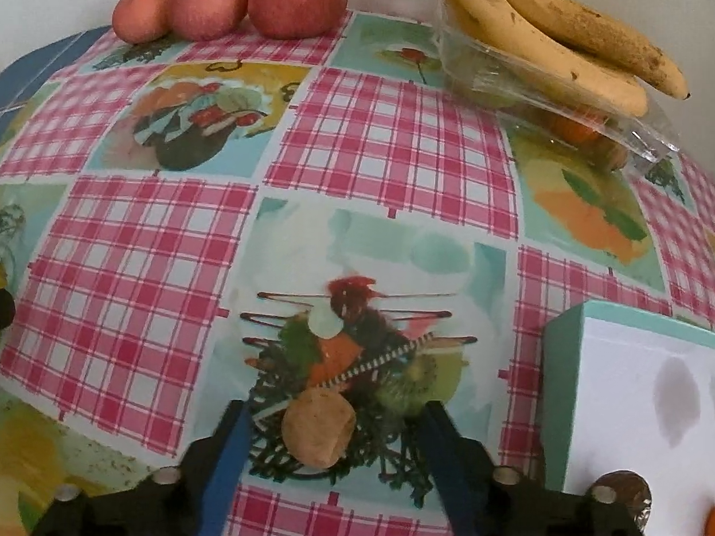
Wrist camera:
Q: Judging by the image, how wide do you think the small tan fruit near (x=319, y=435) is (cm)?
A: 2.5 cm
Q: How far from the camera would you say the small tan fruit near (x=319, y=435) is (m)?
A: 0.101 m
